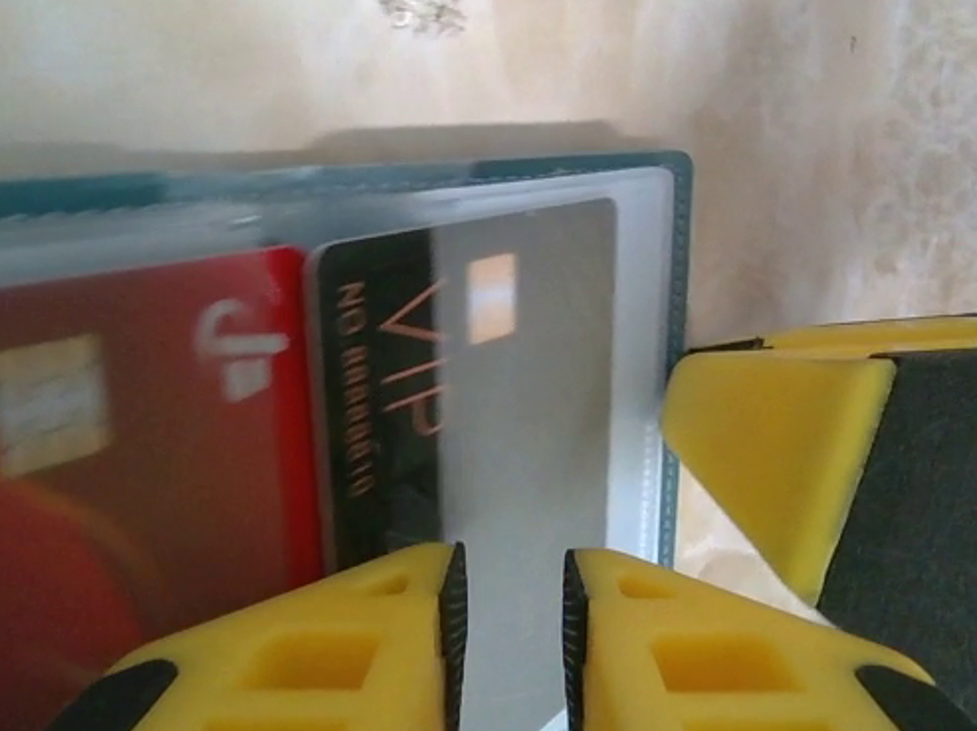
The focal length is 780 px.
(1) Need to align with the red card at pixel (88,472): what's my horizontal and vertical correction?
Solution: Left 4.3 cm; up 2.2 cm.
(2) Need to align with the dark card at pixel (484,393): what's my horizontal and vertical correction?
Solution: Left 0.5 cm; up 0.7 cm.
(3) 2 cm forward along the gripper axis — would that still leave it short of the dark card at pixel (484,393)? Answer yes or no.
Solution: Yes.
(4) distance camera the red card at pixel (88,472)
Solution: 7.7 cm.
